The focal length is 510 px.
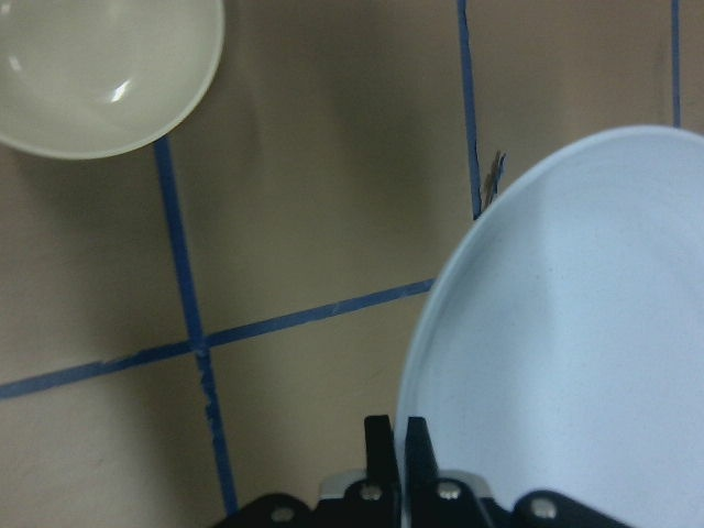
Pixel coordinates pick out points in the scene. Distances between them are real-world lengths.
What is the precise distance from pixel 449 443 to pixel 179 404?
8.50 inches

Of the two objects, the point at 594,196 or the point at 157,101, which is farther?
the point at 157,101

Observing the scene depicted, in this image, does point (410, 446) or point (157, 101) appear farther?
point (157, 101)

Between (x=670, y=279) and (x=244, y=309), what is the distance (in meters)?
0.248

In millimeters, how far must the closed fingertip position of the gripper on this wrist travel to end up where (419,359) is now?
32

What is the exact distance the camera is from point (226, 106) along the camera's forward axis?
1.074ft

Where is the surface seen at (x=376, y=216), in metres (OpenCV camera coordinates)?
(0.015, -0.035, 0.375)

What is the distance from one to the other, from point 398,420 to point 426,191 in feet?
0.831

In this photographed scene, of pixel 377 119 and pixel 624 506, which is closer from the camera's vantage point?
pixel 624 506

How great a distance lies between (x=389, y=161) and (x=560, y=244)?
0.203m

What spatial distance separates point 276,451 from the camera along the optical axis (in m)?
0.366

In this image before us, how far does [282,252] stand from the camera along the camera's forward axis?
352 millimetres

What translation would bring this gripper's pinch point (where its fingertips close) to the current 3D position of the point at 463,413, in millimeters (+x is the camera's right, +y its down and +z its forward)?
(27, -4, 26)

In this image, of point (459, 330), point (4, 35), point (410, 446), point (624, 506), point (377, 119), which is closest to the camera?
point (410, 446)

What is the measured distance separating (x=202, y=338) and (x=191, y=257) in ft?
0.177

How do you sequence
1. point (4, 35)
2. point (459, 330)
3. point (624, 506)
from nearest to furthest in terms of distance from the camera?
point (459, 330) → point (624, 506) → point (4, 35)

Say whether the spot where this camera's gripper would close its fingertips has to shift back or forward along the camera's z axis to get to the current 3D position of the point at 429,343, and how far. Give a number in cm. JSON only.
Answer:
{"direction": "forward", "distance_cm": 1.9}

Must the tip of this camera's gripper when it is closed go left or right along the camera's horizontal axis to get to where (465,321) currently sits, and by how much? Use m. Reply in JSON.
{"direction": "right", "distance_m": 0.028}

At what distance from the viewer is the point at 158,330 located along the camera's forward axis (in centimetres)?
32.7

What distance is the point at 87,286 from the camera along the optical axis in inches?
12.16

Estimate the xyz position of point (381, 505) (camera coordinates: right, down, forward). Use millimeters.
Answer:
(5, 52, 109)

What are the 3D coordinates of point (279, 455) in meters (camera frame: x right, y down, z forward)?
(-0.055, 0.139, 0.367)

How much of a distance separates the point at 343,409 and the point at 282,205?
0.522 ft

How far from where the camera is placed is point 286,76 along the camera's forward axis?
0.340m

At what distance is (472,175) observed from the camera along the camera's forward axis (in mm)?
402

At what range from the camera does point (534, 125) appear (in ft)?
1.375

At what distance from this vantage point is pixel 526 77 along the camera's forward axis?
0.411m
